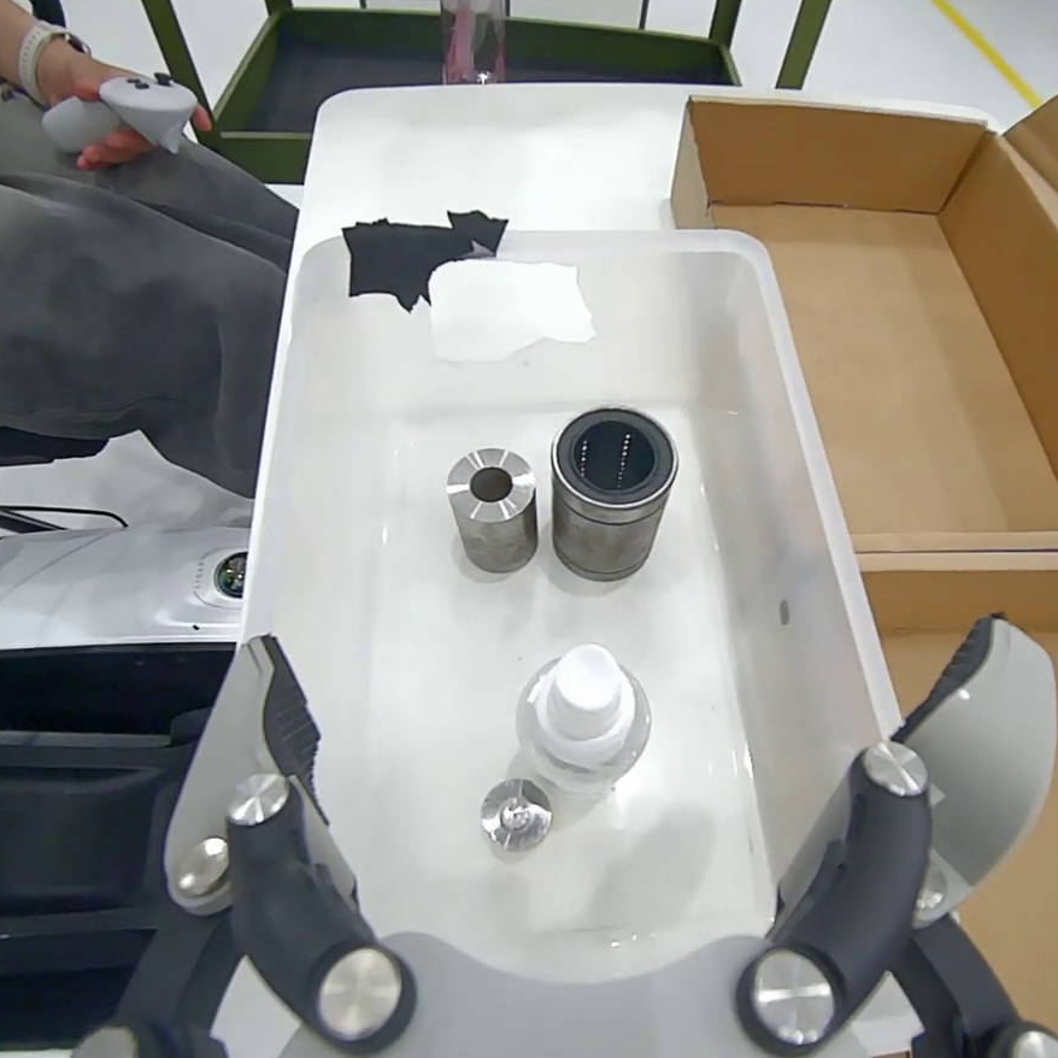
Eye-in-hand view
I'd like to know the width of the white paper scrap.
a: 0.026 m
b: 0.044 m
c: 0.076 m
d: 0.015 m
Answer: b: 0.044 m
How big is the white paper scrap along its longest side?
a: 0.049 m
b: 0.073 m
Answer: b: 0.073 m
Distance of the central bore from the lens?
a: 0.256 m
b: 0.553 m
Answer: a: 0.256 m
